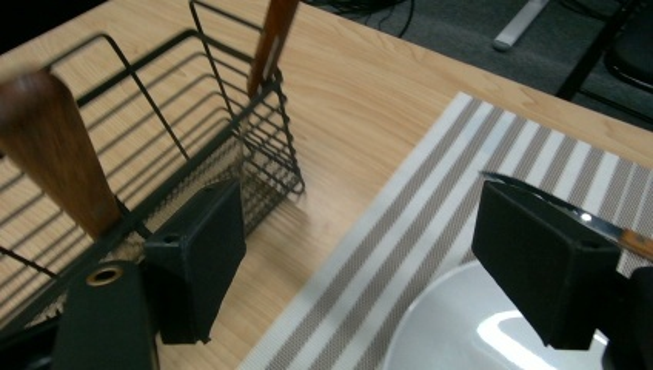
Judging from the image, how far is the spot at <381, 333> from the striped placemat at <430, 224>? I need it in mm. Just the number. 93
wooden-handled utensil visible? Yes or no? Yes.
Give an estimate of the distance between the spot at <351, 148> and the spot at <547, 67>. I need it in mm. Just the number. 1321
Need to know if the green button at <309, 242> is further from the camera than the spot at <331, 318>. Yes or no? Green button not visible.
